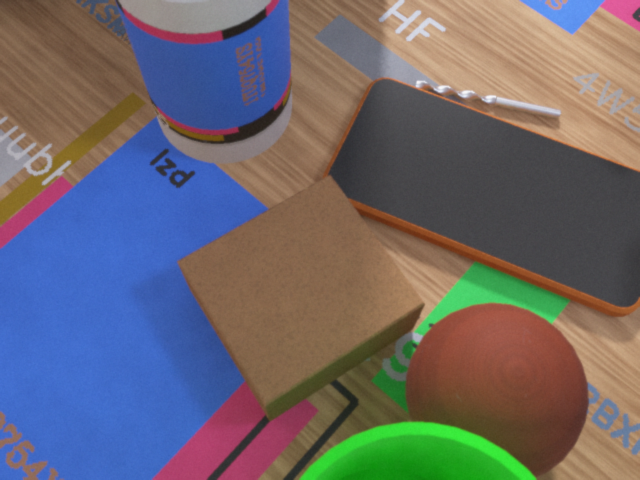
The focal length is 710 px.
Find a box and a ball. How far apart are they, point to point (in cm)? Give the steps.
Box: pixel (301, 295), depth ≈ 25.8 cm
Ball: pixel (501, 382), depth ≈ 22.0 cm
Difference across the image ≈ 6.8 cm
Depth difference = 25.8 - 22.0 = 3.8 cm
Total distance = √(difference across the image² + depth difference²) = √(6.8² + 3.8²) = 7.8 cm
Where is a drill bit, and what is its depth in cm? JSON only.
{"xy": [494, 100], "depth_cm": 33.1}
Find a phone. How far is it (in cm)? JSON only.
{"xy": [495, 194], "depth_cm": 30.6}
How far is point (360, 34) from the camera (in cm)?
34.9
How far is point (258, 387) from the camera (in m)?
0.24
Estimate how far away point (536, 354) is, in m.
0.22
